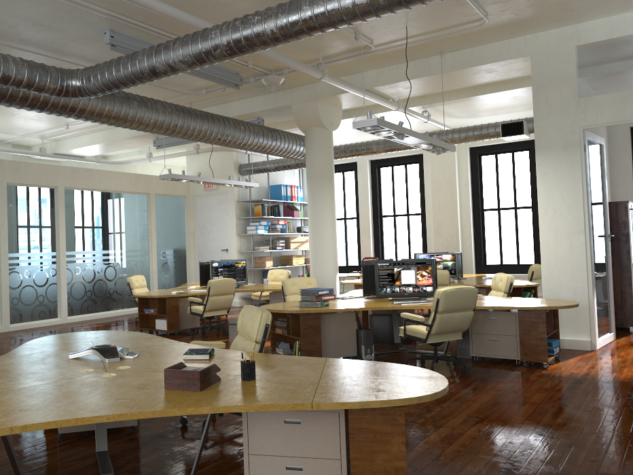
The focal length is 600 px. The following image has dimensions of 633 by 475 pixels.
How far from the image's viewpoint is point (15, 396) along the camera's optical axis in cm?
316

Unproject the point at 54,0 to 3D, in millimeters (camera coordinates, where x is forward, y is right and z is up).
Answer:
(6407, -2947, 2710)

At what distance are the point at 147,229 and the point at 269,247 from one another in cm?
325

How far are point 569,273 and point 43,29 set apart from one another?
779 cm

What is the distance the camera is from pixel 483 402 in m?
6.13

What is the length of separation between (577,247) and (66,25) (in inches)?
293

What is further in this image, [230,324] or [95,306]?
[95,306]

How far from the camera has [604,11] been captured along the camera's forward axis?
28.4ft

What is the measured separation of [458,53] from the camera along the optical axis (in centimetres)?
978

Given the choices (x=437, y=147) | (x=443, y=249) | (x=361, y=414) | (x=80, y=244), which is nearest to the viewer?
(x=361, y=414)

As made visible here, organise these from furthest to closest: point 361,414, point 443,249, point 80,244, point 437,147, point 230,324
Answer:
1. point 443,249
2. point 80,244
3. point 230,324
4. point 437,147
5. point 361,414

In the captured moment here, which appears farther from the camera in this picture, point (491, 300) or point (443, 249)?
point (443, 249)

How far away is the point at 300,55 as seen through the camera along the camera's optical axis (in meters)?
9.29

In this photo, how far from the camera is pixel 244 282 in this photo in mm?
12060

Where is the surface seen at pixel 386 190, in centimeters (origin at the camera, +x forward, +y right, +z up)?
(2420, 262, 181)

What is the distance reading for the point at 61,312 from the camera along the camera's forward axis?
12444mm

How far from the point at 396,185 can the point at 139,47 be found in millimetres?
17177

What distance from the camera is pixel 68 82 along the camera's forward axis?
6537mm

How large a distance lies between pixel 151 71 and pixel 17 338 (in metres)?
6.65

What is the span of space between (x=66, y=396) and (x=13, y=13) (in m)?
5.43

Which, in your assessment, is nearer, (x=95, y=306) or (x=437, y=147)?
(x=437, y=147)

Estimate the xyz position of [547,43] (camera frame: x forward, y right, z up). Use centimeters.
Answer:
(922, 316, 272)

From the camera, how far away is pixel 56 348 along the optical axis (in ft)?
15.6
